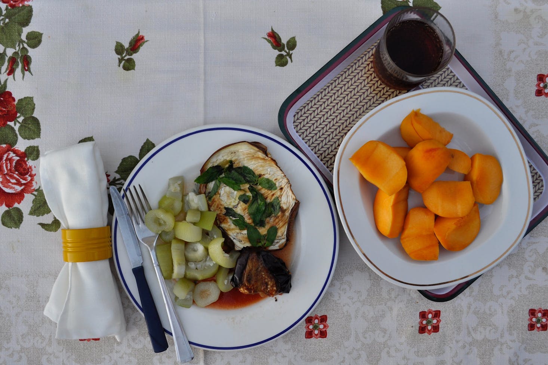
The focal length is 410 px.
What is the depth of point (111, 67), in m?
0.485
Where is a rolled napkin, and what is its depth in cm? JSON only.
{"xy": [81, 211], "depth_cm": 45.2}
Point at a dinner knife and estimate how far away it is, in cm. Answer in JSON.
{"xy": [139, 273], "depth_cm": 45.0}
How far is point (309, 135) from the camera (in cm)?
48.1
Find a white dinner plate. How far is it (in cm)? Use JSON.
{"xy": [303, 253], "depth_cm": 46.5}
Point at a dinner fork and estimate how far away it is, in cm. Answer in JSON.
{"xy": [151, 247], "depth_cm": 45.3}
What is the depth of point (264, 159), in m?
0.442
